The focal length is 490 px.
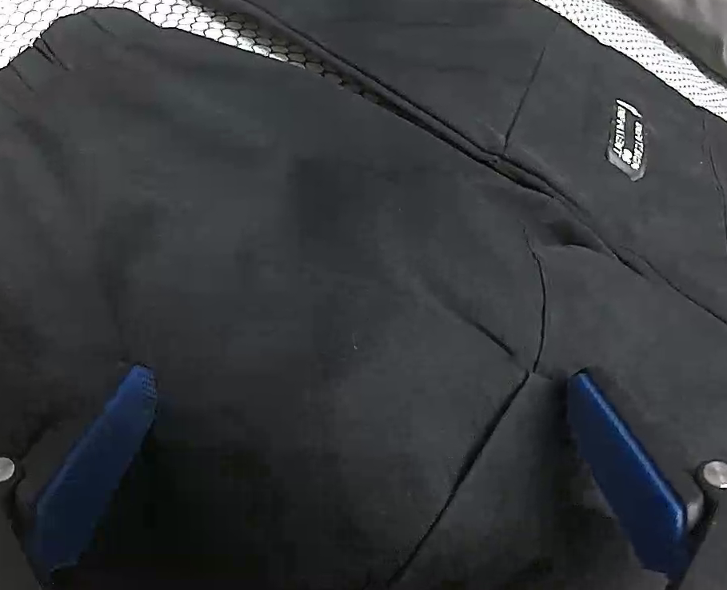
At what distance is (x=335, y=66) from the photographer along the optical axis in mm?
204

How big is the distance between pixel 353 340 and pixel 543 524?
72mm

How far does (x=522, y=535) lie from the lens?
0.11 m

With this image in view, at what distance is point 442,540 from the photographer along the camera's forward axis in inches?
4.36

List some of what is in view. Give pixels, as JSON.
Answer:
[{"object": "small label", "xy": [628, 147]}]

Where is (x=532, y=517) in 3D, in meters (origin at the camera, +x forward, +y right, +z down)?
(0.115, 0.044, 0.060)

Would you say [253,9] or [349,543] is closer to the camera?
[349,543]

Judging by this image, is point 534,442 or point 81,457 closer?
point 81,457

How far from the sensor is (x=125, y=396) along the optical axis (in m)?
0.10

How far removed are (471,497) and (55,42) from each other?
221 millimetres

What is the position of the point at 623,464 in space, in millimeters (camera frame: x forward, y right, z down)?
(89, 54, 37)

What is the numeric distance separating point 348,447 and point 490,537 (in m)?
0.04

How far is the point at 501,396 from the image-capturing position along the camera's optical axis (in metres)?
0.13

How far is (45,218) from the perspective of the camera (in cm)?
12.4

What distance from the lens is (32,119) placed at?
13.7cm

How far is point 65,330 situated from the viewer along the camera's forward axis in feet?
0.38

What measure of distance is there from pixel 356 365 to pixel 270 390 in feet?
0.07
